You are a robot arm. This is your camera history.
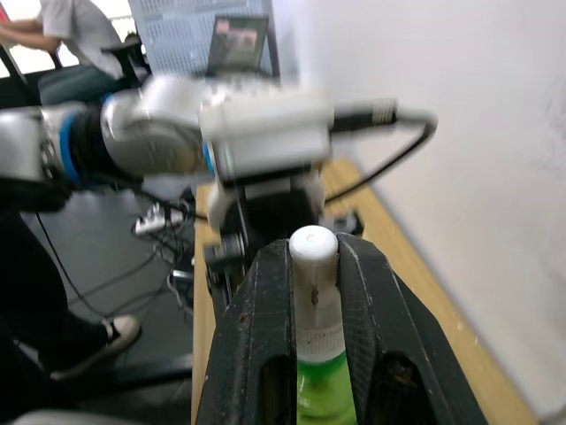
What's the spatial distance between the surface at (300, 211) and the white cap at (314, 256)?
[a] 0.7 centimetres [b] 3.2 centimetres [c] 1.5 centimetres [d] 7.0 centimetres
[d]
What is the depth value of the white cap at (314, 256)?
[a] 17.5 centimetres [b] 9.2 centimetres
[b]
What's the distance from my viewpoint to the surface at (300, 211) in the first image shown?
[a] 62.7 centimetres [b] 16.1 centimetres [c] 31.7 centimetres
[b]
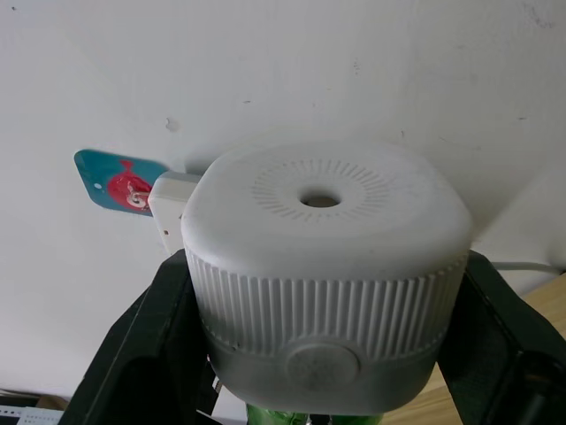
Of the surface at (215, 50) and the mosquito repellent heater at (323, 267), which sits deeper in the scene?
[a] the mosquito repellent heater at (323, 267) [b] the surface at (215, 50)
[b]
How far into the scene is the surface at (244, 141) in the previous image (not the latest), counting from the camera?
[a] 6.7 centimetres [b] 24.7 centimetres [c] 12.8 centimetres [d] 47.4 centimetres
[c]
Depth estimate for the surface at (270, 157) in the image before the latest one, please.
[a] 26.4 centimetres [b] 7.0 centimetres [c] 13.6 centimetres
[c]
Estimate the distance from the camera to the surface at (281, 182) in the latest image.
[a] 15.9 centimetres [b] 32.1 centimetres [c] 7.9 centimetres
[c]
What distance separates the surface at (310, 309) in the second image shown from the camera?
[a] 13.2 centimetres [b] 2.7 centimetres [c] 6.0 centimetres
[c]
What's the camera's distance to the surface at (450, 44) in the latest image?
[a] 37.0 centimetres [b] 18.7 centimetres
[b]
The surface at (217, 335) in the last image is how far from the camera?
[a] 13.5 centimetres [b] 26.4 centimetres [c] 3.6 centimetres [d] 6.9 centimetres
[d]
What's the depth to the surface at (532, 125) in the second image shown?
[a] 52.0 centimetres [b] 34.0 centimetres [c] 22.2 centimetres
[c]
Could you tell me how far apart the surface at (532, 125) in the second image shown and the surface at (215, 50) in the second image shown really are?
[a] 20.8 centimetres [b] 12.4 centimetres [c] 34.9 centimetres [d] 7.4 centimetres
[a]
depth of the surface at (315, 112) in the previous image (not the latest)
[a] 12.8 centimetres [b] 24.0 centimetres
[a]
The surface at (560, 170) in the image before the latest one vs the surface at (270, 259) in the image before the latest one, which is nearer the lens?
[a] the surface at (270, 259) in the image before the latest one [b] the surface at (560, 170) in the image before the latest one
[a]
